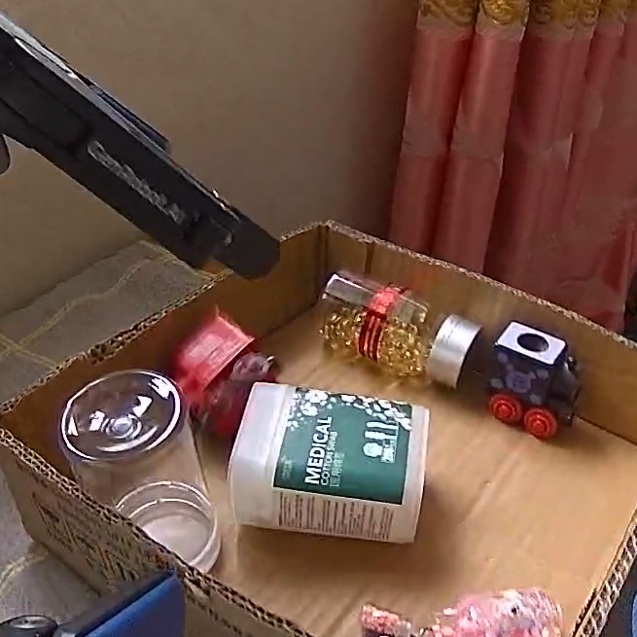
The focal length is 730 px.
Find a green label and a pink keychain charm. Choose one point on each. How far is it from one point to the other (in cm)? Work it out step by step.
Green label: at (346, 443), depth ≈ 30.8 cm
Pink keychain charm: at (492, 632), depth ≈ 26.8 cm
Offset across the image ≈ 9.2 cm
Depth offset = 30.8 − 26.8 = 4.0 cm
Straight-line distance = √(offset across the image² + depth offset²) = √(9.2² + 4.0²) = 10.0 cm
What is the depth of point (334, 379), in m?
0.412
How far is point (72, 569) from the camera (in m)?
0.305
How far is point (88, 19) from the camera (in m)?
0.400
